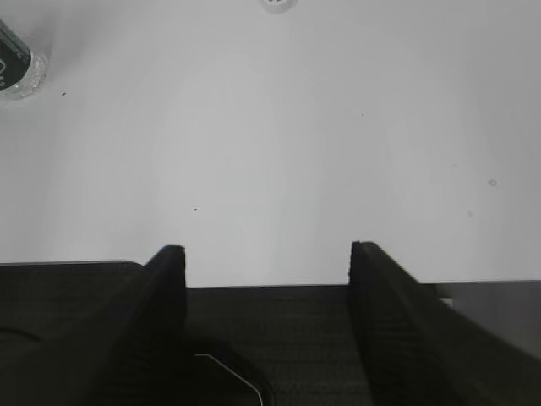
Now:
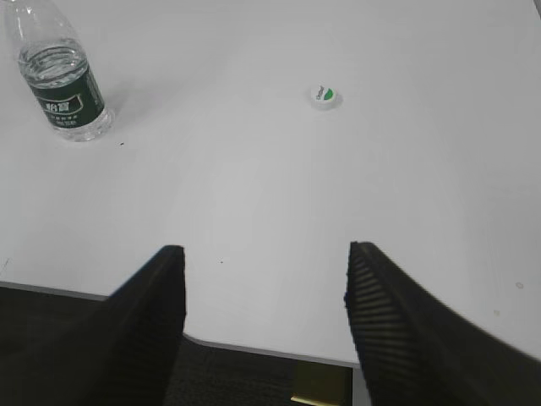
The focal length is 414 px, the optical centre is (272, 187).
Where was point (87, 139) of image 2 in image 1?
[24, 95]
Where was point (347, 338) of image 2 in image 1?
[324, 263]
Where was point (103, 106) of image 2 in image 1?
[29, 56]
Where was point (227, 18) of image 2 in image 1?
out of view
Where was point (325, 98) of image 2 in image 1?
[277, 0]
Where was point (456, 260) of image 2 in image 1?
[428, 166]
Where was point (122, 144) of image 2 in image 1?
[63, 94]
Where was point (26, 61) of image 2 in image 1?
out of view
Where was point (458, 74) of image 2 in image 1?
out of view
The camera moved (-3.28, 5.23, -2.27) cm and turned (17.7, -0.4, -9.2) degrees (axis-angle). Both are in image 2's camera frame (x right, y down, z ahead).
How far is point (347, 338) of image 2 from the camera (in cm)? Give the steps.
In image 1: (324, 263)
Lens distortion: small
With the camera's turn undone = (324, 263) rotated by (-17.7, 0.4, 9.2) degrees = (308, 417)
Shift in y = 417 - 338 = 79 px
Pixels from centre = 417 - 187 = 230 px
Depth = (focal length · move down - pixels from centre · move ahead) / shift = (414 · 5.23 - 230 · (-2.27)) / 79 = (2165.22 - (-522.1)) / 79 = 2687.32 / 79 = 34.0 cm
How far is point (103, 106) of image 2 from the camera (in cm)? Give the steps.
In image 1: (29, 56)
Lens distortion: small
With the camera's turn undone = (29, 56) rotated by (-17.7, 0.4, 9.2) degrees = (60, 154)
Shift in y = 154 - 106 = 48 px
Pixels from centre = 154 - 187 = -33 px
Depth = (focal length · move down - pixels from centre · move ahead) / shift = (414 · 5.23 - (-33) · (-2.27)) / 48 = (2165.22 - 74.91) / 48 = 2090.31 / 48 = 43.5 cm
